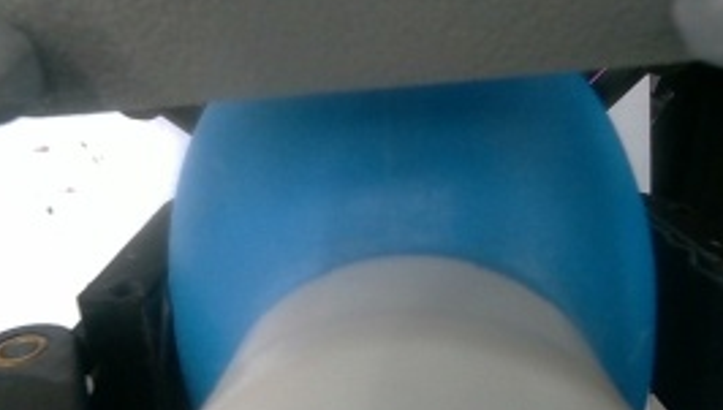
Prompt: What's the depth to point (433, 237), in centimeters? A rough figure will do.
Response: 7 centimeters

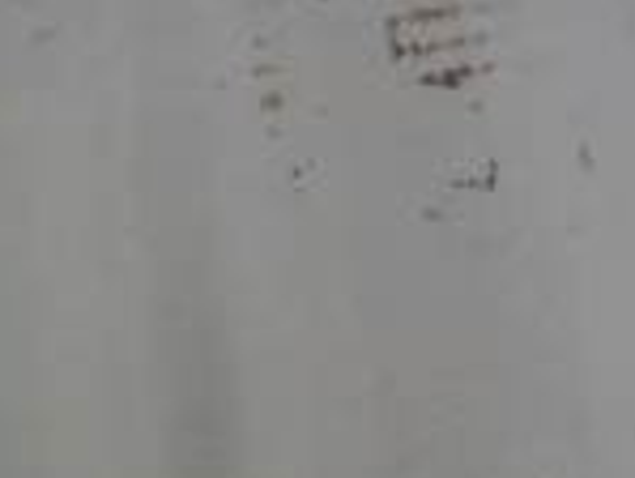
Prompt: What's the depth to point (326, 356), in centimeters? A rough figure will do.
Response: 25 centimeters

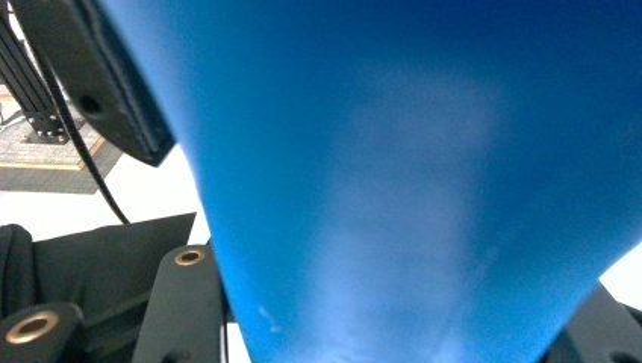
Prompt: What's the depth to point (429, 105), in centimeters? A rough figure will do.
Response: 4 centimeters

